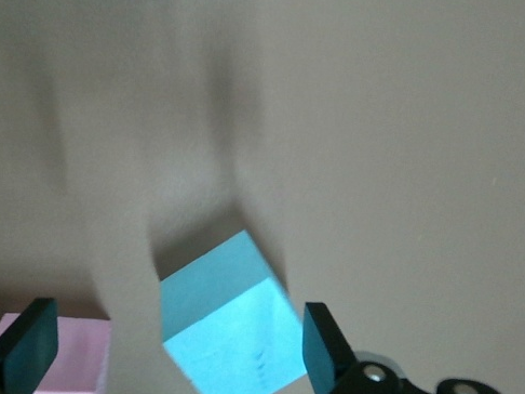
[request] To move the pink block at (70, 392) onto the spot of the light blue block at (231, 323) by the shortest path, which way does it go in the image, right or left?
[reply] Right
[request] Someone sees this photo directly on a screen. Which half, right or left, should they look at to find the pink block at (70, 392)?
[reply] Left
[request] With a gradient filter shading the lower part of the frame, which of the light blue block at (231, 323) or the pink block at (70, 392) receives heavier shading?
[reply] The pink block
